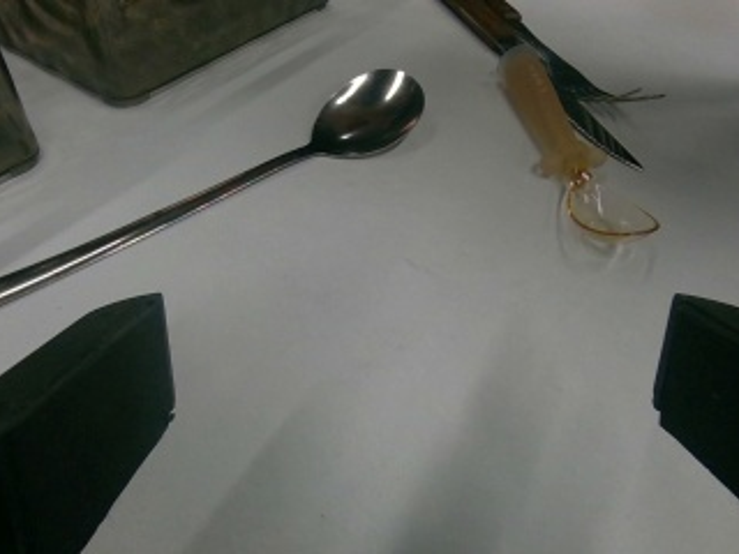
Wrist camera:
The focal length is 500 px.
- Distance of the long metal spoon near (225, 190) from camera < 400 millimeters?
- yep
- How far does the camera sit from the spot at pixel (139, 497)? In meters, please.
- Close to 0.114 meters.
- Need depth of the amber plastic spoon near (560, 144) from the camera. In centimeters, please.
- Close to 20.9 centimeters.
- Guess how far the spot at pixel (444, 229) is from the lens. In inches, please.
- Its depth is about 7.2 inches.
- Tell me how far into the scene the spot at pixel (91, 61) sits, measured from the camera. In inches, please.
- Looks like 7.5 inches.
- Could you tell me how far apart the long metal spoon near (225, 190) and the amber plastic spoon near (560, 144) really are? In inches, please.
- ~5.4 inches
